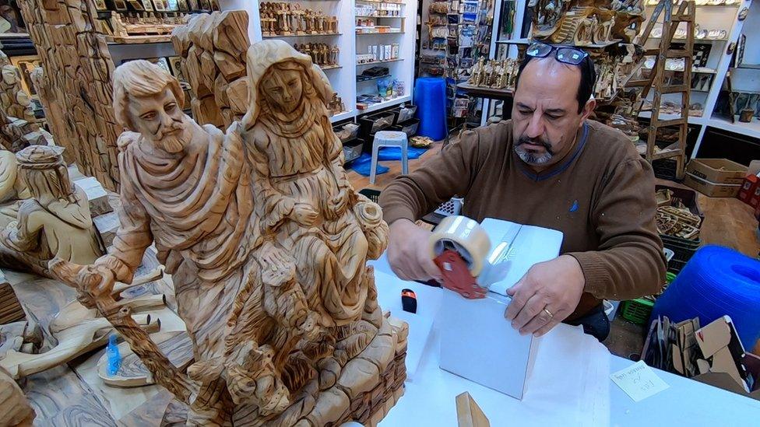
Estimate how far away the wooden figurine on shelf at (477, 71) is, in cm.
415.4
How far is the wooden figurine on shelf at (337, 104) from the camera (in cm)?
471.5
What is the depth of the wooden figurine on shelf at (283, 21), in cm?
381.8
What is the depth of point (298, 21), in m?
3.992
